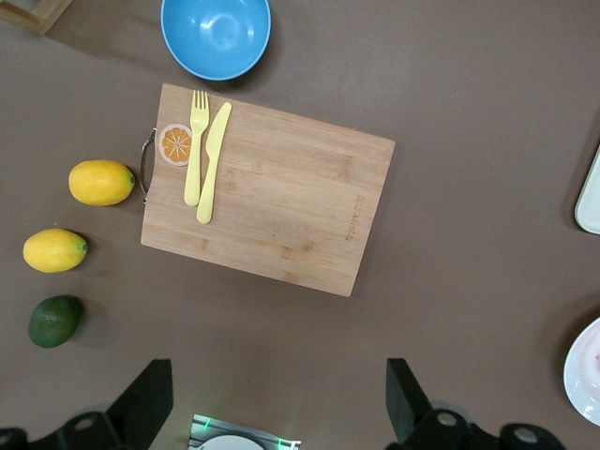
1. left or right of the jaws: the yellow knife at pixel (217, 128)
left
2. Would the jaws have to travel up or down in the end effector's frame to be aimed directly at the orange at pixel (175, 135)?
up
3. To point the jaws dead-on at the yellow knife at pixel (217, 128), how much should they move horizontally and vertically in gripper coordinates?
4 in left; 7 in up
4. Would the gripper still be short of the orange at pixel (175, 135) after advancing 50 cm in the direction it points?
no
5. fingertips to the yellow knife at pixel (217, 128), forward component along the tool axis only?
14 in
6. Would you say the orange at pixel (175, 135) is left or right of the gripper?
left
